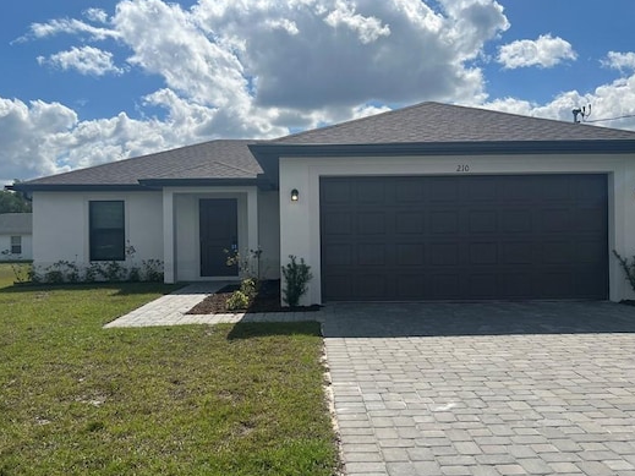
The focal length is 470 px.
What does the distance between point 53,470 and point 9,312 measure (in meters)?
7.67

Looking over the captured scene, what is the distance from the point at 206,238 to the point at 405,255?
720cm

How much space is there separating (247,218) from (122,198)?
14.3 ft

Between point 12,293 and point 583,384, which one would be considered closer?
point 583,384

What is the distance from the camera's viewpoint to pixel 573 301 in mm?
9287

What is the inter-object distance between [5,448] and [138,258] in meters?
12.1

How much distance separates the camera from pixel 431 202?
373 inches

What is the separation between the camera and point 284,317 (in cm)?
828

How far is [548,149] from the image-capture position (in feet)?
29.7

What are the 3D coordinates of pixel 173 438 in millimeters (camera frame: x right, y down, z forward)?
(-1065, 1482, 3438)

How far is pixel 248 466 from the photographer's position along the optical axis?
298cm

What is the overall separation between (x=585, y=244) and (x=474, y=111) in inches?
154

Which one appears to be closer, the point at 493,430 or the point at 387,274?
the point at 493,430

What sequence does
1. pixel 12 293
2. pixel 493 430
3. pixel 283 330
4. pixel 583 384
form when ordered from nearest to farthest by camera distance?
1. pixel 493 430
2. pixel 583 384
3. pixel 283 330
4. pixel 12 293

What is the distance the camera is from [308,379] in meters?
4.74

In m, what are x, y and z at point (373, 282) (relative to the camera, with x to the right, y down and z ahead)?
(1.16, 0.90, 9.52)

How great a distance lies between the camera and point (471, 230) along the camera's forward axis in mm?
9434

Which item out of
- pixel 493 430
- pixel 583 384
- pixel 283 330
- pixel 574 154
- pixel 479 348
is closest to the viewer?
pixel 493 430

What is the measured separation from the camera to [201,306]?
956cm

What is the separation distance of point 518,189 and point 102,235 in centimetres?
1238

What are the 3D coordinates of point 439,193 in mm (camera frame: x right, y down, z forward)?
(2498, -898, 9458)

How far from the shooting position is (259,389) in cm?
447

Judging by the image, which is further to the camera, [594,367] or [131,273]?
[131,273]
